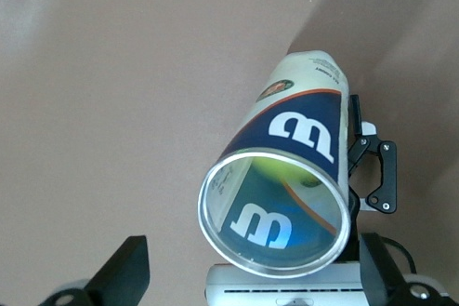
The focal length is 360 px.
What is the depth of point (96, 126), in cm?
41.3
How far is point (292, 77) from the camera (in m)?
0.242
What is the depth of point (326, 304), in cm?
23.7
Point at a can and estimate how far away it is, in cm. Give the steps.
Pixel: (251, 198)
Opposite edges: (213, 165), (347, 163)
Size in the image = √((347 - 213)² + (165 - 163)²) = 134 px
Real size ≈ 6.7 cm
Distance = focal length × real size / size in the image = 360 × 6.7 / 134 = 18.0 cm
